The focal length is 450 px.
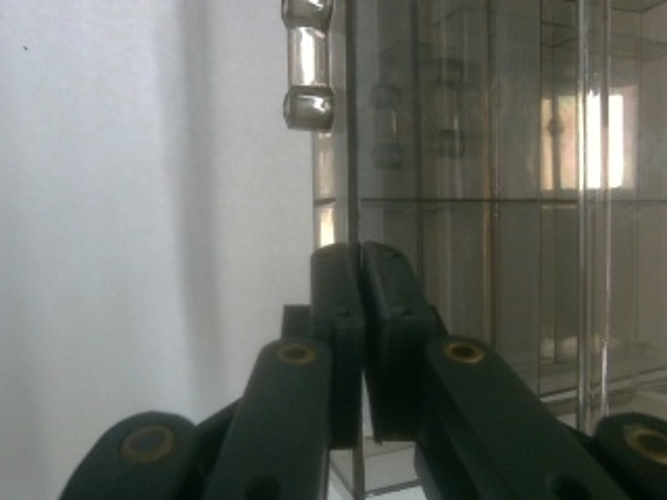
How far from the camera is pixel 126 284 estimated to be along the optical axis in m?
0.177

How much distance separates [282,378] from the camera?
6.4 centimetres

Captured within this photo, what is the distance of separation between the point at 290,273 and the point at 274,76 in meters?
0.087

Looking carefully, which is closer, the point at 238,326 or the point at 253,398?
the point at 253,398

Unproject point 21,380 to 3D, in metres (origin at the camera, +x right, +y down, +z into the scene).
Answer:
(-0.118, 0.049, 0.166)

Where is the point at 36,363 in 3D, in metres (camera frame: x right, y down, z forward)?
(-0.113, 0.043, 0.167)

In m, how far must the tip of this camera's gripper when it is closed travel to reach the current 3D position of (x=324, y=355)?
0.044

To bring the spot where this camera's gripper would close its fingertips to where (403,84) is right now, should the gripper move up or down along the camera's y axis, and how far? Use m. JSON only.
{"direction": "up", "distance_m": 0.075}

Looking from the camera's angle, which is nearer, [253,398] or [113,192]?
[253,398]

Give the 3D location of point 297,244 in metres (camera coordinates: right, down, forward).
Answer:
(-0.017, -0.002, 0.204)

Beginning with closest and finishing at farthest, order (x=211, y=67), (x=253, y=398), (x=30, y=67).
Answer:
(x=253, y=398) < (x=30, y=67) < (x=211, y=67)

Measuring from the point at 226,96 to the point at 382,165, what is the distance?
7.2 centimetres

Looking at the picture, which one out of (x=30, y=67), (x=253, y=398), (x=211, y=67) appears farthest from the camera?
(x=211, y=67)

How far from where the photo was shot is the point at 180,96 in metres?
0.182

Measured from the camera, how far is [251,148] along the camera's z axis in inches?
7.62

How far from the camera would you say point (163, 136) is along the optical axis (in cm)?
18.0

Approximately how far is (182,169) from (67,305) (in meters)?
0.069

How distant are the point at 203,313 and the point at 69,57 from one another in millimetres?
112

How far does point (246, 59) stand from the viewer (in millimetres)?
191

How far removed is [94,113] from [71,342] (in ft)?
0.293

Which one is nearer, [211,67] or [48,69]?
[48,69]

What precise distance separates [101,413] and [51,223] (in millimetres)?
77

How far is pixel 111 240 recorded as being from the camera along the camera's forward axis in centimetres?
17.4

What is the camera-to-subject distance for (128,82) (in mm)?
174

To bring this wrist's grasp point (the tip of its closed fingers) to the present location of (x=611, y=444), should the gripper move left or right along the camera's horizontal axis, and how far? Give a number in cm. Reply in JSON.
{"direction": "right", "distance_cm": 3.0}

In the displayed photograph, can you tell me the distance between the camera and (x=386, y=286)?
8.4 centimetres

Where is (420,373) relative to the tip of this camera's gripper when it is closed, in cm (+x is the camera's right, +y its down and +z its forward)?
(1.0, 1.4, -3.7)
